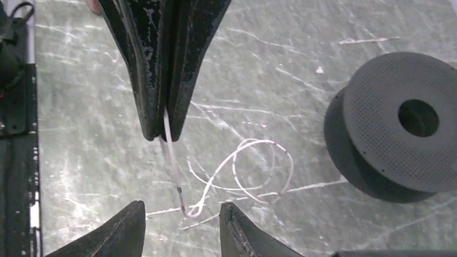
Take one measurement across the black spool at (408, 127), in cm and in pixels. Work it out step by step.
True span ≈ 19.9 cm
Endpoints: (387, 54), (429, 196)
Apparent span = √((429 − 387)² + (196 − 54)²) = 148 px
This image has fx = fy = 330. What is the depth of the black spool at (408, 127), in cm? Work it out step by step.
Depth = focal length × true span / apparent span = 330 × 19.9 / 148 = 44.4 cm
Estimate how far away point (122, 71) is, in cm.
51.0
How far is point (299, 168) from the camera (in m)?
0.473
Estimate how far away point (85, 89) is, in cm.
49.9
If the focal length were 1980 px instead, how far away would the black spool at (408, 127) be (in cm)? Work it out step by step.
Depth = focal length × true span / apparent span = 1980 × 19.9 / 148 = 266.2 cm
